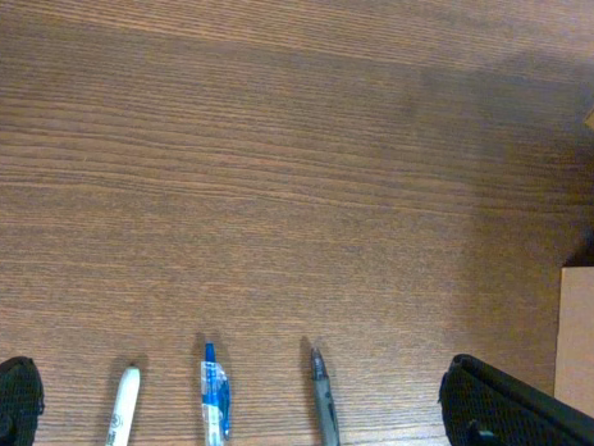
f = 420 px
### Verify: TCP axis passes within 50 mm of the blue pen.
no

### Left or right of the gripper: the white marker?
left

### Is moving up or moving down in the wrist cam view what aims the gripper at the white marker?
down

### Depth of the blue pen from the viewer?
236 mm

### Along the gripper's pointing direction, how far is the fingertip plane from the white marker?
99 mm

